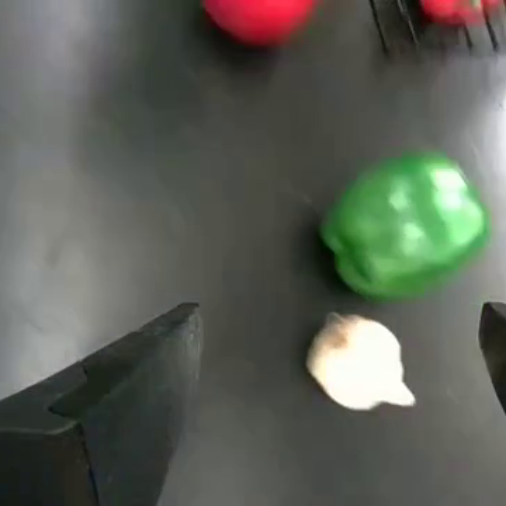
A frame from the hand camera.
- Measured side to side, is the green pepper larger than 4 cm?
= Yes
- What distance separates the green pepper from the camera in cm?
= 22.3
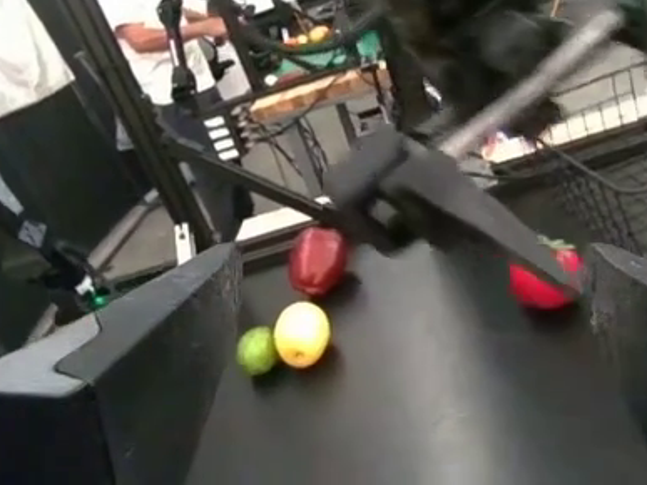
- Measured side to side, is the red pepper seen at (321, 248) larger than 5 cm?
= Yes
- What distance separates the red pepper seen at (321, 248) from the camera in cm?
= 67.6
